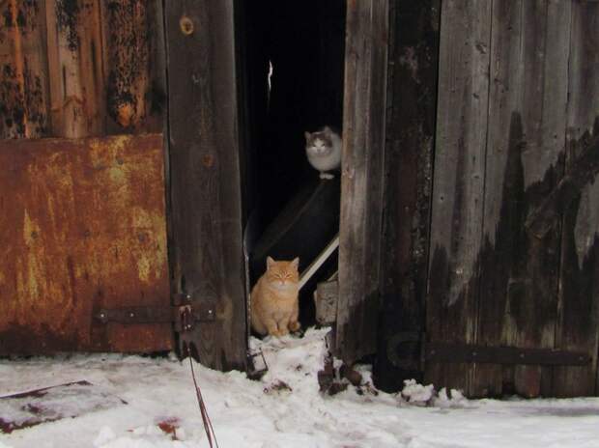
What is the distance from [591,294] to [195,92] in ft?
7.66

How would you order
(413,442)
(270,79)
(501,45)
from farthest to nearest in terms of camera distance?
(270,79) > (501,45) > (413,442)

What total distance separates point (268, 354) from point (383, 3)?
6.30ft

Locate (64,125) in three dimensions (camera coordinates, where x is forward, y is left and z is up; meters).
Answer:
(2.96, 1.15, 0.49)

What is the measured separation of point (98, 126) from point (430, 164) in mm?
1719

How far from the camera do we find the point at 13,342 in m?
3.11

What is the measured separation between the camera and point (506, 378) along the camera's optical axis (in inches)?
133

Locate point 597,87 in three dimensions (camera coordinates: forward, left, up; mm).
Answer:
(3084, -1522, 698)

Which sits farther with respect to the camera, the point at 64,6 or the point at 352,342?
the point at 352,342

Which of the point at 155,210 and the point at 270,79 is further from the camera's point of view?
the point at 270,79

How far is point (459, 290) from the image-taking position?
329 cm

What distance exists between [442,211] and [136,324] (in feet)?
5.61

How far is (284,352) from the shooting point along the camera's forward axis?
3.18 metres

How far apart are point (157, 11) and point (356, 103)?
1.08 m

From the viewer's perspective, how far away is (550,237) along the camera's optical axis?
321 cm

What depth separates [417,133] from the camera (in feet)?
10.6

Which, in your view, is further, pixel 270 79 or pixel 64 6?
pixel 270 79

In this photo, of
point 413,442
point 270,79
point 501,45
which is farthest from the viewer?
point 270,79

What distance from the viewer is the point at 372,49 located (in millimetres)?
3092

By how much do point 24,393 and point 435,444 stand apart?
6.04 ft

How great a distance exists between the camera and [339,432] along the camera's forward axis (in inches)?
106

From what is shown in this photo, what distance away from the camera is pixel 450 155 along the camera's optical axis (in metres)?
3.19

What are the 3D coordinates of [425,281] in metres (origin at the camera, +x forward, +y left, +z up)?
(3.32, -0.69, -0.32)
